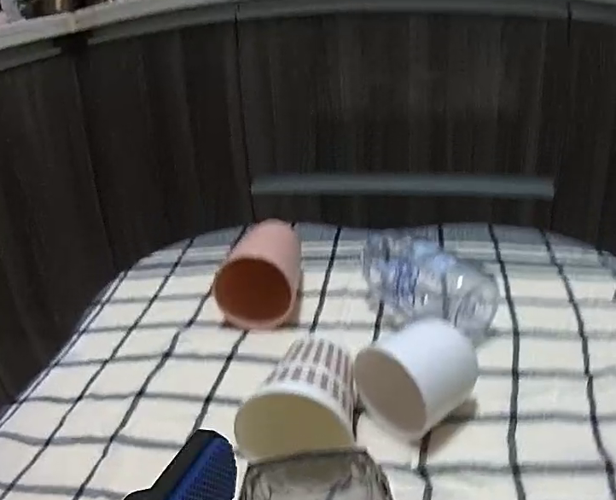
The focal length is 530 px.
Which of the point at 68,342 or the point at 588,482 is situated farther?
the point at 68,342

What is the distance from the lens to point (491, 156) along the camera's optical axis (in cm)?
92.0

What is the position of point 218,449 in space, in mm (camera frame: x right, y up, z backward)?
(-21, -41, -105)

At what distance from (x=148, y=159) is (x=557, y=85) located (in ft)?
2.701

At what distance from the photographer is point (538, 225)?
95.2cm

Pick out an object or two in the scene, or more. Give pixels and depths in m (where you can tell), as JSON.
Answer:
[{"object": "pink cup", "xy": [257, 281], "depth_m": 0.499}, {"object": "clear printed glass", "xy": [435, 281]}, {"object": "white cup", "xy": [419, 378], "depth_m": 0.307}, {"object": "cloth", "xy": [564, 468], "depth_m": 0.285}, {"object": "striped paper cup", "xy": [299, 413], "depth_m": 0.293}]

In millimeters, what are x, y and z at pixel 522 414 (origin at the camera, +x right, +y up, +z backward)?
(150, -118, -338)

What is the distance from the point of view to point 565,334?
411 mm

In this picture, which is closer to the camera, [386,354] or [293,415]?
[293,415]

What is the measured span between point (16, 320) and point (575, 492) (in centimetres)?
95.6

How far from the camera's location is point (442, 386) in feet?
1.029

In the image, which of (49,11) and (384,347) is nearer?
(384,347)

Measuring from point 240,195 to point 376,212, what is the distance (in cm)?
28.2

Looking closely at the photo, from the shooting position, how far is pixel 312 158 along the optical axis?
1.005 metres

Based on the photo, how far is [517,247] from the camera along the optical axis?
56.9cm

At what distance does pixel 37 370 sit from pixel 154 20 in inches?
27.90

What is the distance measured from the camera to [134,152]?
1081mm

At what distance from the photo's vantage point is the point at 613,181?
2.865 feet
